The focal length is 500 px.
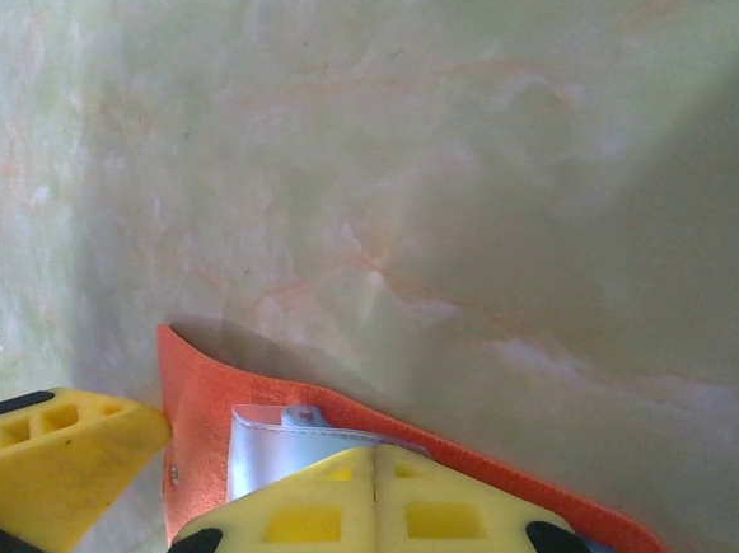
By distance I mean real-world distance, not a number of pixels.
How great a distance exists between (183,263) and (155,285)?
0.069ft

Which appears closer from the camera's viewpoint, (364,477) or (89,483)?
(364,477)

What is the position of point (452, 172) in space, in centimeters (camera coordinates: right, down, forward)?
(1.4, -1.8, 8.6)

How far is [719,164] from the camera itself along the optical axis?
61 millimetres

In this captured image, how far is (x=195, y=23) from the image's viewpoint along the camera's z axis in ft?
0.42

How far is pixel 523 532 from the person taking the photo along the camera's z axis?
0.203 ft

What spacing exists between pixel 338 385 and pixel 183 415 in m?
0.07

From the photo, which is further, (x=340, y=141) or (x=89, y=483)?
(x=89, y=483)

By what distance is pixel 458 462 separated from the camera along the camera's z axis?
0.302 feet

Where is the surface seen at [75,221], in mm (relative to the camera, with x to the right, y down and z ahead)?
(-120, -22, 200)

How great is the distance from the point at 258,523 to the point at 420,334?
4.4cm

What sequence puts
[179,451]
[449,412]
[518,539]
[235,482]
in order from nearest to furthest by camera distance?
[518,539] → [449,412] → [235,482] → [179,451]

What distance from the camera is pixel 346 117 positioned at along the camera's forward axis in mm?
99

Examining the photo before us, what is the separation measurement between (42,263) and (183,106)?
150mm

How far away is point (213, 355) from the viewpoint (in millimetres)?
145

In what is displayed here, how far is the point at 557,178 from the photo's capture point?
0.244 ft

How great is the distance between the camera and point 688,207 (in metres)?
0.06

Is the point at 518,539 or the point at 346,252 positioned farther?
the point at 346,252

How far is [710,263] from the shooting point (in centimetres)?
6.3

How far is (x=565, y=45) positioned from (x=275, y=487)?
78 millimetres

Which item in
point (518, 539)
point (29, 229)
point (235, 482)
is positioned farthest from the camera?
point (29, 229)

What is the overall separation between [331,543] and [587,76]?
71mm

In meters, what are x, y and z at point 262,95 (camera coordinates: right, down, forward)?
(-0.025, -0.042, 0.115)
